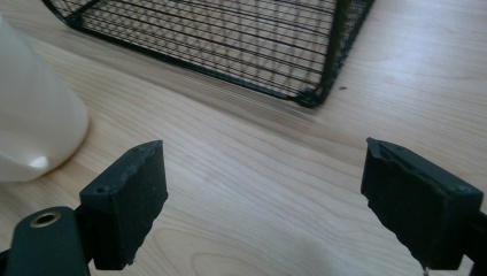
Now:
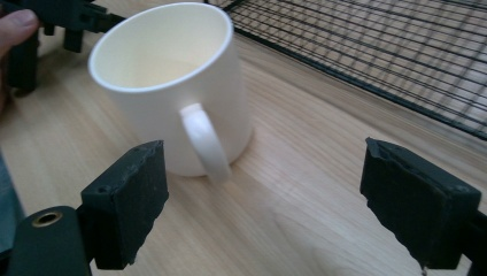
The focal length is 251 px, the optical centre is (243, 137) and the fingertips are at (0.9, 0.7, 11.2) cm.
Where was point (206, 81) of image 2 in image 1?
out of view
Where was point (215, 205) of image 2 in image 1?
[48, 202]
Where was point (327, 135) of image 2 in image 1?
[163, 117]
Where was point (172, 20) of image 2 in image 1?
out of view
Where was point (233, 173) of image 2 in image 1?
[70, 168]
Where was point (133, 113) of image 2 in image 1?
out of view
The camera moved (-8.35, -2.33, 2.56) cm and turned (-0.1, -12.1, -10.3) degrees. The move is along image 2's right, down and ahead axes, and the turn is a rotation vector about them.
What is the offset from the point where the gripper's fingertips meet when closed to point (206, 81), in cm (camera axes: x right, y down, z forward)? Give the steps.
Same point in image 1: out of view, so can't triangulate
Depth: about 12.8 cm
Right of the camera = (x - centre x) * depth / focal length = (206 - 243) * 12.8 / 251 = -1.9 cm
Down from the camera = (y - centre y) * depth / focal length = (81 - 137) * 12.8 / 251 = -2.9 cm
Offset = (right, down, depth) - fingertips = (-1.9, -2.9, 12.8) - (0.9, 0.7, 11.2) = (-2.8, -3.6, 1.6) cm
Would closing now pinch that exact spot? no
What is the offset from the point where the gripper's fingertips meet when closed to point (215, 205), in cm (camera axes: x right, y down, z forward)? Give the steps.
Same point in image 1: (48, 202)
Lens distortion: small
With the camera's turn undone = (48, 202) rotated by (0.1, 12.1, 10.3) degrees = (115, 166)
Disparity in x = 115 - 215 = -100 px
Pixels from centre = 115 - 243 = -128 px
Depth = (focal length * move right - pixels from centre * move ahead) / disparity = (251 * (-8.35) - (-128) * 2.56) / (-100) = (-2095.85 - (-327.68)) / (-100) = -1768.17 / (-100) = 17.7 cm
Right of the camera = (x - centre x) * depth / focal length = (215 - 243) * 17.7 / 251 = -2.0 cm
Down from the camera = (y - centre y) * depth / focal length = (205 - 137) * 17.7 / 251 = 4.8 cm
Offset = (right, down, depth) - fingertips = (-2.0, 4.8, 17.7) - (0.9, 0.7, 11.2) = (-2.9, 4.1, 6.5) cm
Would closing now pinch that exact spot? no
